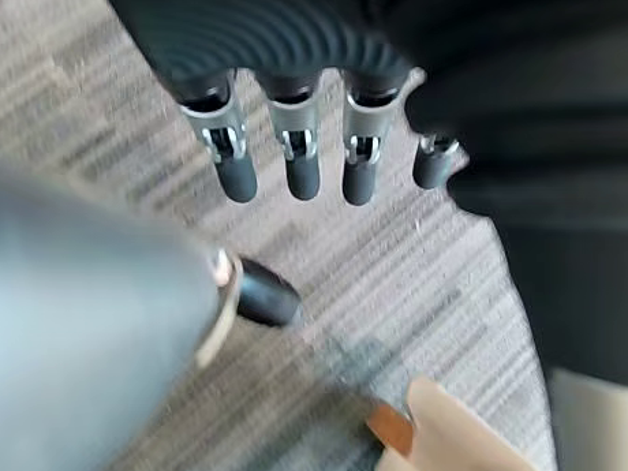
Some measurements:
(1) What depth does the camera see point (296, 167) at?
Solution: 175 millimetres
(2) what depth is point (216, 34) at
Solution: 79 millimetres
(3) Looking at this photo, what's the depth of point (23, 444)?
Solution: 135 millimetres
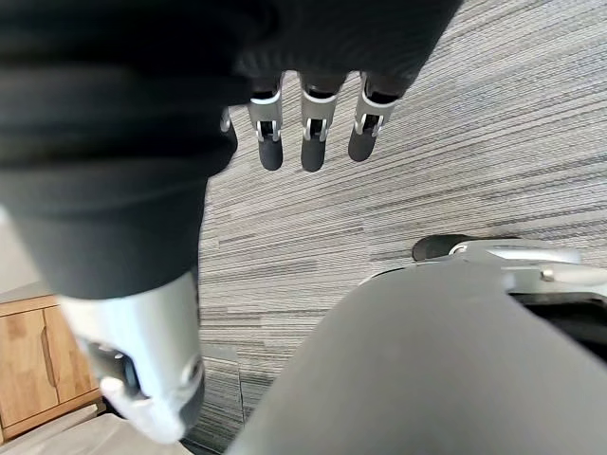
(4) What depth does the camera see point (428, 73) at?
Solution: 551 millimetres
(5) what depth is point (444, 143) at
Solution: 544 millimetres
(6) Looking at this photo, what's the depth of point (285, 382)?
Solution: 98 millimetres
